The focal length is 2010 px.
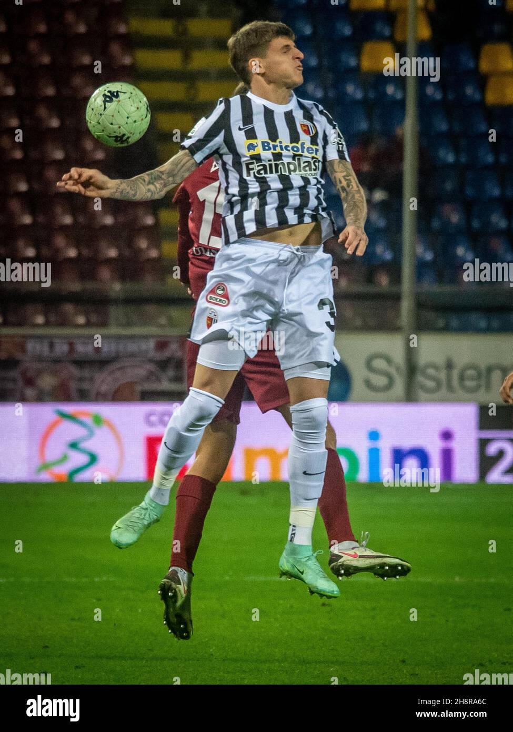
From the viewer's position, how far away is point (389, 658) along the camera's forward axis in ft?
22.7

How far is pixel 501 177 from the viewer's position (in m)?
17.9

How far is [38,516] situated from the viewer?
1205 centimetres

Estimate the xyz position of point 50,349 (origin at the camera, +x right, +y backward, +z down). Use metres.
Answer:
(-1.51, -14.76, -0.12)

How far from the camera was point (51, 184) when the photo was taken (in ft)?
55.4

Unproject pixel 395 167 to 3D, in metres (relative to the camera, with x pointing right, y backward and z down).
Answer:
(1.16, -16.73, -1.65)

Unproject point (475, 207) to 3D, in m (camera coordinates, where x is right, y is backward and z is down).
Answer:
(1.92, -17.61, -1.39)

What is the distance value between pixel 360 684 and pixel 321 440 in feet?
2.76

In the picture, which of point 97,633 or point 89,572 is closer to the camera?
point 97,633

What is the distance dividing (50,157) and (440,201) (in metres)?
3.43

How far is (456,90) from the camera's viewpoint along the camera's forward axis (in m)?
18.7

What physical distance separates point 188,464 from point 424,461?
267 centimetres

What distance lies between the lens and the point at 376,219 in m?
17.1

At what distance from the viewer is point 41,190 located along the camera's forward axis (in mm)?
16844

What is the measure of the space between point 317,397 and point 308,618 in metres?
2.14

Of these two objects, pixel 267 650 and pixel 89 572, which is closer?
pixel 267 650

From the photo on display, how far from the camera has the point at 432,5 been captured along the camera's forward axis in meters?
19.2

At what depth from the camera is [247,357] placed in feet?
20.3

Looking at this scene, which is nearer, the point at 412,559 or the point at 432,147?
the point at 412,559

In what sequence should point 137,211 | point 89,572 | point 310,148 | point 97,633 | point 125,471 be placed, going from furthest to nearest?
1. point 137,211
2. point 125,471
3. point 89,572
4. point 97,633
5. point 310,148

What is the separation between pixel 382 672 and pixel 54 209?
35.6 ft

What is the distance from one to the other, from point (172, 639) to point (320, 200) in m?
1.97

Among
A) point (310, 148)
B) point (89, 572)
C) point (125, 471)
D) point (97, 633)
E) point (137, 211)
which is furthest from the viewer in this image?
point (137, 211)
